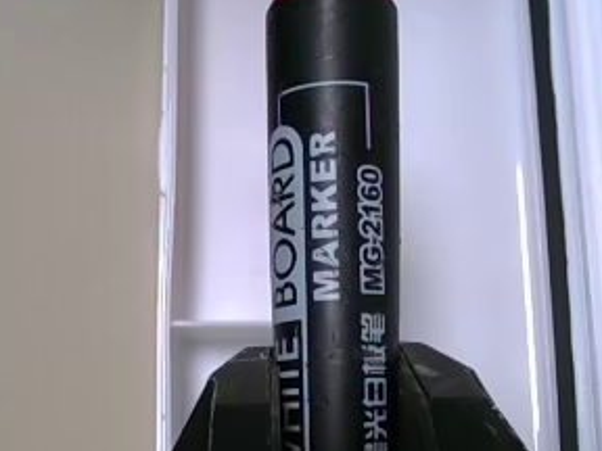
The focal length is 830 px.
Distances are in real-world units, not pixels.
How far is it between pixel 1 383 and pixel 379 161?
0.100 metres

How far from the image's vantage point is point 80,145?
0.186 m

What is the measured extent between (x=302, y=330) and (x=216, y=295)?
0.067m

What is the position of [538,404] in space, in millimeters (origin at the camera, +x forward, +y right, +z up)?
(172, 50, -38)

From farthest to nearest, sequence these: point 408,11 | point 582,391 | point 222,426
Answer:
point 408,11, point 582,391, point 222,426

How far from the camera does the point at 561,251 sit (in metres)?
0.179

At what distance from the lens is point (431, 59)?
0.641 feet

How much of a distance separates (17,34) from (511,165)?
0.379 feet

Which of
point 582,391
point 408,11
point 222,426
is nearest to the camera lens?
point 222,426

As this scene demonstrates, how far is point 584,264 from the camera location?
0.176 meters

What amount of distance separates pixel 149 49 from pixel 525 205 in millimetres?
92

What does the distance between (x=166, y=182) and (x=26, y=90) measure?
0.039 meters

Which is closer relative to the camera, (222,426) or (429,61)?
(222,426)

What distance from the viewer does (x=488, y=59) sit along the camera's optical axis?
0.195 metres

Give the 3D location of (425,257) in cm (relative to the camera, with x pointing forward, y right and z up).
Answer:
(18.2, 2.7, -0.7)

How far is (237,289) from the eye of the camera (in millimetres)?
175

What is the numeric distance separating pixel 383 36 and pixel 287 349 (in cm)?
4.5

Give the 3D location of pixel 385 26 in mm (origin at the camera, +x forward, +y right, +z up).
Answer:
(118, 11, 27)

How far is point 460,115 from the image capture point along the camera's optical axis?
191 mm

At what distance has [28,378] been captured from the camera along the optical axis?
0.169m

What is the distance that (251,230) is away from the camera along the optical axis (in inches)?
7.05

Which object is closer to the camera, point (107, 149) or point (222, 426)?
point (222, 426)
